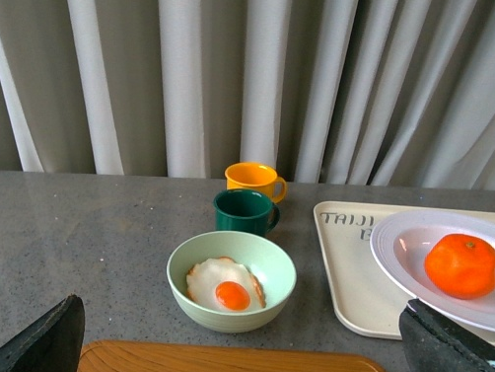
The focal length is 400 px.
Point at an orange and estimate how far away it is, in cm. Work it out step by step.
Pixel: (461, 264)
Opposite edges: (441, 289), (488, 243)
Apparent size = √((488 − 441)² + (289 − 243)²) = 66 px
Physical size ≈ 6.9 cm
Distance = focal length × physical size ÷ apparent size = 400 × 6.9 ÷ 66 = 41.8 cm
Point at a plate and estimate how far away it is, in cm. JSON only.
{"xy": [404, 236], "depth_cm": 52.6}
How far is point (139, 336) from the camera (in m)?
0.39
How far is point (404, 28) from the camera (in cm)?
52.2
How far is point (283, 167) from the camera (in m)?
0.70
